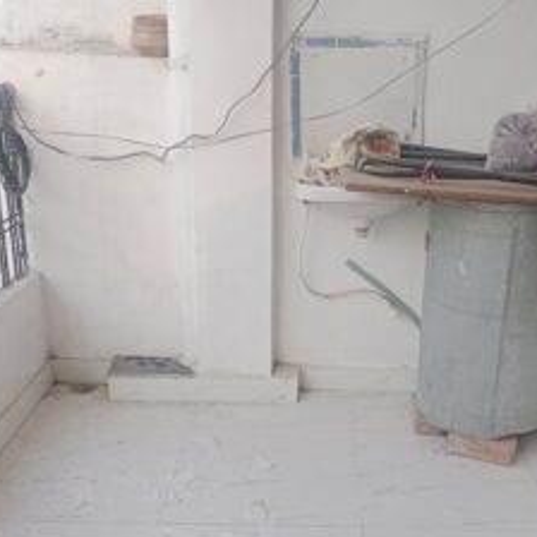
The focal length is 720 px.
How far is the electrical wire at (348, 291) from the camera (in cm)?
268.3
